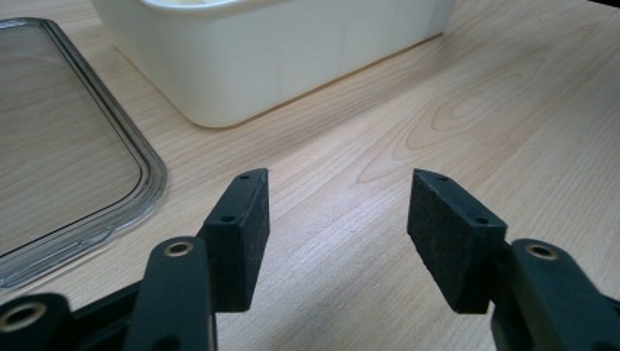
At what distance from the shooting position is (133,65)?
256 millimetres

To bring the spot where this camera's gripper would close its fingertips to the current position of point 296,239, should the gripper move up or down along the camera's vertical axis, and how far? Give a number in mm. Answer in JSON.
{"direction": "down", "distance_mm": 23}

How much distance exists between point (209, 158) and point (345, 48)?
0.125m

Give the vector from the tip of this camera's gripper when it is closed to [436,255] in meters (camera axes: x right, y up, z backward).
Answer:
(0.024, -0.015, 0.027)

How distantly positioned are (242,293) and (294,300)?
0.060m

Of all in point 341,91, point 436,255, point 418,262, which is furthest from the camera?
point 341,91

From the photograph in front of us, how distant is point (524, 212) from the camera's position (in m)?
0.165

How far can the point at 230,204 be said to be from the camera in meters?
0.081

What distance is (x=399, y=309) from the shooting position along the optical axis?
0.128 metres

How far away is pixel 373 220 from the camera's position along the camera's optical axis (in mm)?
158

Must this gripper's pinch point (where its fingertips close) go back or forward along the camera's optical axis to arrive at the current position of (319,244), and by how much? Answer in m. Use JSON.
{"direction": "forward", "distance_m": 0.035}

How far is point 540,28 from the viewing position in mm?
347

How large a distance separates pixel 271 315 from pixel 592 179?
19.9 cm

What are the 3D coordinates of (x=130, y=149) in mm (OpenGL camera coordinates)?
(-102, 14, -180)

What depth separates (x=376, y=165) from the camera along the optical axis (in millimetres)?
186

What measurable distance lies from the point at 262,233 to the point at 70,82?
229mm

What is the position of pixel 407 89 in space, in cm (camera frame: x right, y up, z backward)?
(7.7, 6.6, -24.6)

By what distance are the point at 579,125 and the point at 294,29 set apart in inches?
8.26

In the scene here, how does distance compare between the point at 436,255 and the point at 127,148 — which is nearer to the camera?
the point at 436,255

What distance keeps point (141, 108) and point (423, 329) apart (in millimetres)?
212

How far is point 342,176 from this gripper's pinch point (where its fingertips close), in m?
0.067

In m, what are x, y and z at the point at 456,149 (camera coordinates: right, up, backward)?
(0.093, 0.016, -0.198)

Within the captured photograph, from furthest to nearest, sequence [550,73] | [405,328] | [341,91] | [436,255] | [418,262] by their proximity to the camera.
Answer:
[550,73] > [341,91] > [418,262] > [405,328] > [436,255]

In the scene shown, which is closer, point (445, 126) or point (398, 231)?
point (398, 231)

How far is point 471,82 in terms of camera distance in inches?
10.15

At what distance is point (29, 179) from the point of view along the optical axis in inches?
6.52

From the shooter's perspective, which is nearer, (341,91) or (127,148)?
(127,148)
